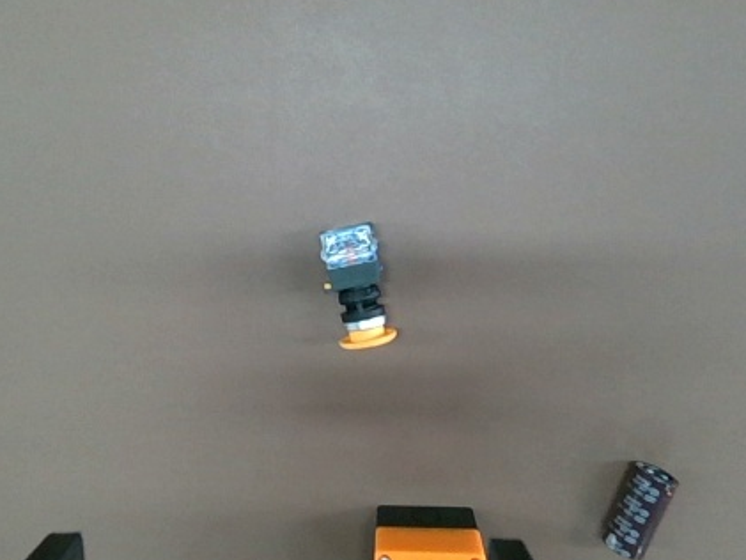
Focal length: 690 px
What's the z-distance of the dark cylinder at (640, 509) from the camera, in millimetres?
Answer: 465
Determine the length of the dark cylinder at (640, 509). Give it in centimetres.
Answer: 6.5
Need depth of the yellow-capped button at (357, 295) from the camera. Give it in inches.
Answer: 17.6
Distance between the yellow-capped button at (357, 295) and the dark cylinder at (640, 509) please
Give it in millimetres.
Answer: 244
